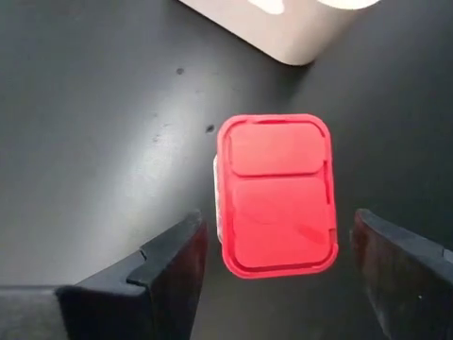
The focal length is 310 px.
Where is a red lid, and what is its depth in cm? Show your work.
Pixel: (273, 171)
Edge pixels: (270, 115), (281, 274)
Apparent size = √((281 − 270)² + (274 − 115)²) = 159 px
Real size ≈ 6.4 cm
Distance = focal length × real size / apparent size = 310 × 6.4 / 159 = 12.5 cm
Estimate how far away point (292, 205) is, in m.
0.124
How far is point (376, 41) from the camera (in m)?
0.228
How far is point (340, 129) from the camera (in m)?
0.218
